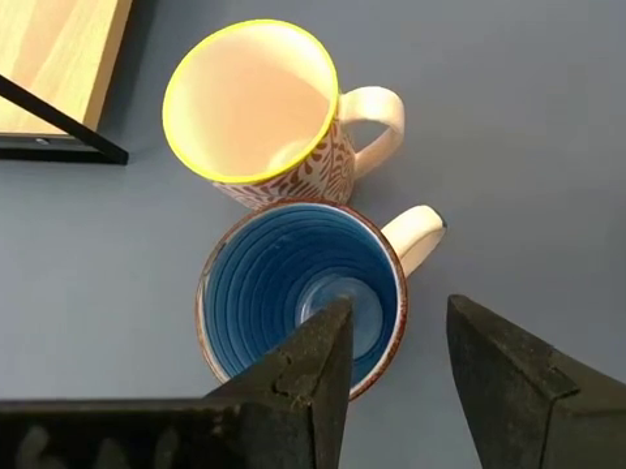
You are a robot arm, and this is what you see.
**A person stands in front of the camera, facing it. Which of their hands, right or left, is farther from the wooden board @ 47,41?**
left

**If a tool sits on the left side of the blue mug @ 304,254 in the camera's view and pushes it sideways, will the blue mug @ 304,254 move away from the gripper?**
no

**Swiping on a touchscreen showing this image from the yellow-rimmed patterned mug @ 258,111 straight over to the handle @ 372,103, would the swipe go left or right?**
right

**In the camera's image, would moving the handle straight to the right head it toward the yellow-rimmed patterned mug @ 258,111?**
no

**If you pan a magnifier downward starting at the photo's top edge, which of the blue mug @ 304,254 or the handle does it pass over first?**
the handle

